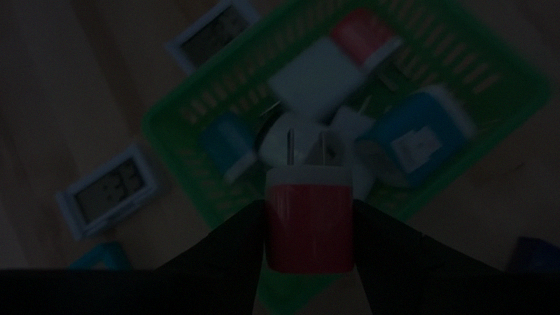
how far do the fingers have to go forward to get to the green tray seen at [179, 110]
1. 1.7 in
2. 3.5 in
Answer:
1
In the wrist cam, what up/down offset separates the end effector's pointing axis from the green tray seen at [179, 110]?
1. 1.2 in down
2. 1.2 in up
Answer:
2
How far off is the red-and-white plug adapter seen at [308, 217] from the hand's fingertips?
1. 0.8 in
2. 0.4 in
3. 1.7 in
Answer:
1
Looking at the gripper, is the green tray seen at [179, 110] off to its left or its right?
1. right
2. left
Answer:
2
